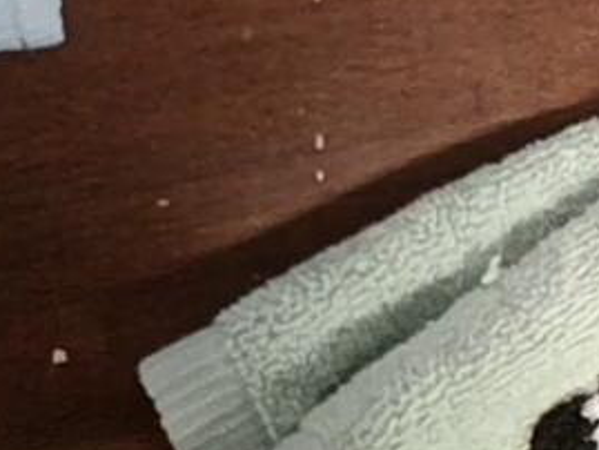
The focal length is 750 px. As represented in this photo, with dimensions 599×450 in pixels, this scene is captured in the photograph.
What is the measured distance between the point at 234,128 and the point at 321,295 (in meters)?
0.031

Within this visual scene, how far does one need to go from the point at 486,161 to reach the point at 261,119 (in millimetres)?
43

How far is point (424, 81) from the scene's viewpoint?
0.132m

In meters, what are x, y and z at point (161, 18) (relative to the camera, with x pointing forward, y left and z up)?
(0.119, 0.023, 0.034)

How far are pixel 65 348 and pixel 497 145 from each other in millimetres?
87

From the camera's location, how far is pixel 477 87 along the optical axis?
134 millimetres

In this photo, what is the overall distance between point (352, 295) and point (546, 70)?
0.193 ft

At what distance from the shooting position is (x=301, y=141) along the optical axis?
0.128 meters

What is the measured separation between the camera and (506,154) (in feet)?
0.453

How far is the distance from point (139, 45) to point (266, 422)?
64 mm

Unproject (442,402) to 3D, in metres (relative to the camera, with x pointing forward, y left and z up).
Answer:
(0.117, -0.023, -0.028)

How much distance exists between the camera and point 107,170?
0.397 ft

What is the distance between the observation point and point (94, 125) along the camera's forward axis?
119 mm

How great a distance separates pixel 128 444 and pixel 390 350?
50 millimetres

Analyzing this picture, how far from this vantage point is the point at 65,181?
0.393ft

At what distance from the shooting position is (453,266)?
4.95 inches

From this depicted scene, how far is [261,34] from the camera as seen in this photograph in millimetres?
123

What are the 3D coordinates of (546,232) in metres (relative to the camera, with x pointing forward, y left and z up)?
(0.130, -0.044, -0.002)
